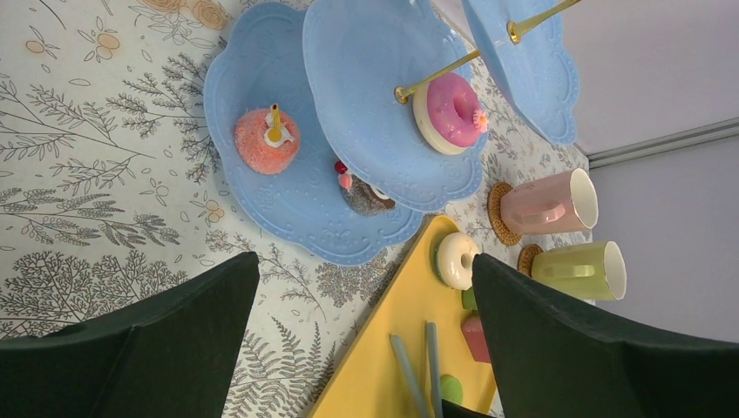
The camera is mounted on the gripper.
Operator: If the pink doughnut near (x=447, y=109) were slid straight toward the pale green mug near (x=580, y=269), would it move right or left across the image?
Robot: right
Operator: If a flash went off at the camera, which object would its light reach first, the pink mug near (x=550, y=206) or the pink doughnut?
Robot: the pink doughnut
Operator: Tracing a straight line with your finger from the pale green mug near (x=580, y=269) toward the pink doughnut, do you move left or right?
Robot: left
